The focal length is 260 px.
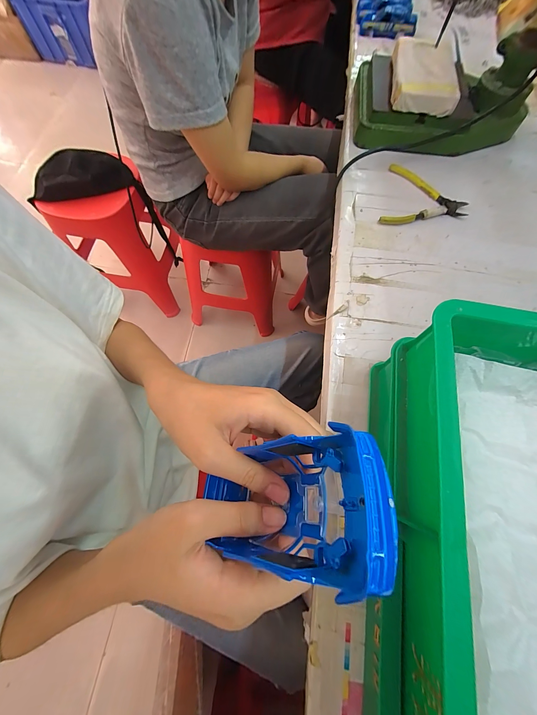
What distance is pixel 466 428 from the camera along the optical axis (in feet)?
0.646

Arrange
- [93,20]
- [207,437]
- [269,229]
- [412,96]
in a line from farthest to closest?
[269,229]
[412,96]
[93,20]
[207,437]

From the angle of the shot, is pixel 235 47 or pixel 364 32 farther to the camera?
pixel 364 32

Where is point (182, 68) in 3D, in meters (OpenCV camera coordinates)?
(-0.118, -0.398, 0.356)

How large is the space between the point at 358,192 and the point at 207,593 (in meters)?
0.560

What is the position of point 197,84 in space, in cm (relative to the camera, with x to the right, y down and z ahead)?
(-10.2, -39.4, 37.3)

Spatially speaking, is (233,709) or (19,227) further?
(233,709)

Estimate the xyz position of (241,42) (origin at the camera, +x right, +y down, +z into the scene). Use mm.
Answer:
(-52, -608, 498)

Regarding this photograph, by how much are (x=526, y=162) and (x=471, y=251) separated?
28.5 cm

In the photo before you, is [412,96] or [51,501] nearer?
[51,501]

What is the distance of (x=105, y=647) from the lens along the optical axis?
2.701 ft

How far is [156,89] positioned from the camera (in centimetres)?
38.3

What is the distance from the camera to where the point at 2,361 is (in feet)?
0.583

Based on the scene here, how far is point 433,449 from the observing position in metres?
0.209

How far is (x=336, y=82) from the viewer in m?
0.911

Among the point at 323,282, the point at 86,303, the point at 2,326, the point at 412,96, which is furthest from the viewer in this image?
the point at 323,282

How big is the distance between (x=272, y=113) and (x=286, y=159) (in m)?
0.707

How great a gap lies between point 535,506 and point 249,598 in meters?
0.201

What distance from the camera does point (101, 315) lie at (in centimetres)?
29.3

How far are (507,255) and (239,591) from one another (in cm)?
56.5

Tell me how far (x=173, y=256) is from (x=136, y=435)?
98.5cm

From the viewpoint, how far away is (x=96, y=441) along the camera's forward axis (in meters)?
0.250

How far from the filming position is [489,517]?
169 mm
